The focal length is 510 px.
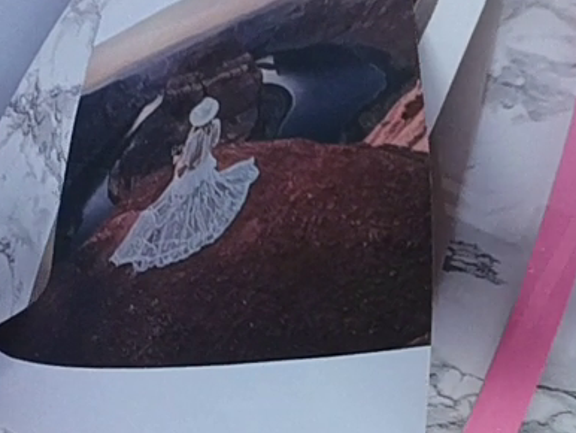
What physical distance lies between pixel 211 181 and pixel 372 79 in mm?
106

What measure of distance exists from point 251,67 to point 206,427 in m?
0.220

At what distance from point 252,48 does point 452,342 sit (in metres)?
0.225

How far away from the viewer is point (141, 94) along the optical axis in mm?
382

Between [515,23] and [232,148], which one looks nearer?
[515,23]

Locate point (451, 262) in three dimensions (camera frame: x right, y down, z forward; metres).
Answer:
(0.074, 0.020, 0.224)

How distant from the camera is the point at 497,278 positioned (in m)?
0.212

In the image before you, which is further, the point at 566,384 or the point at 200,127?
the point at 200,127

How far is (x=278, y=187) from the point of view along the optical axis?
0.851 feet

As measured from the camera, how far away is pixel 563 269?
0.594ft

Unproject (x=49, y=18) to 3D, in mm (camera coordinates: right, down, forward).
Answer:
(-298, -243, 562)

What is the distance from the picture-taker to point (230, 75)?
1.080ft

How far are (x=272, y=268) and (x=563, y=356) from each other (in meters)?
0.133

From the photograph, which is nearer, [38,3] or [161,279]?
[161,279]

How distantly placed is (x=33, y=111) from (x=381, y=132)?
0.400m

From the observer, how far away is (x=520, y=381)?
0.577 ft

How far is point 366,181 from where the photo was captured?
0.230m

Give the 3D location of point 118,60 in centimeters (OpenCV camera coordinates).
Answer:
(-15.0, -13.6, 42.4)

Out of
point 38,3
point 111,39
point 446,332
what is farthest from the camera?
point 38,3

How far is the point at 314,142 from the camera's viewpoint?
0.262 metres

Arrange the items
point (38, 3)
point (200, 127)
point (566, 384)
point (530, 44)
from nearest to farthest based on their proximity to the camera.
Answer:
point (566, 384) < point (530, 44) < point (200, 127) < point (38, 3)

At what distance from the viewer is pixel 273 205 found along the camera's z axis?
0.255 meters

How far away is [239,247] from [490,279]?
0.393 feet
